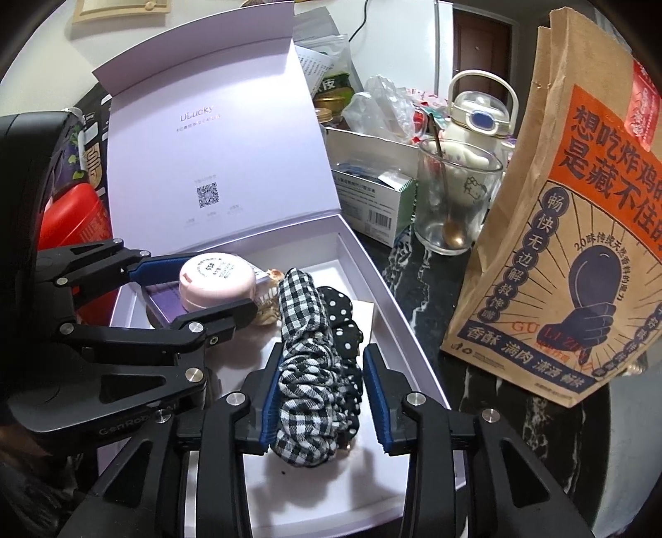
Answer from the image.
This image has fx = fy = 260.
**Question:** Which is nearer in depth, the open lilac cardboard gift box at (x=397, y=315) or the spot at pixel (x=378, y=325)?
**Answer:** the open lilac cardboard gift box at (x=397, y=315)

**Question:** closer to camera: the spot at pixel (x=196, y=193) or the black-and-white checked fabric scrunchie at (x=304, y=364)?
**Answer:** the black-and-white checked fabric scrunchie at (x=304, y=364)

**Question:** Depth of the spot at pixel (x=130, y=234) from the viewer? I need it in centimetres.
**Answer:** 18.8 cm

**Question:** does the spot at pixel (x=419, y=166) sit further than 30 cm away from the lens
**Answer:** no

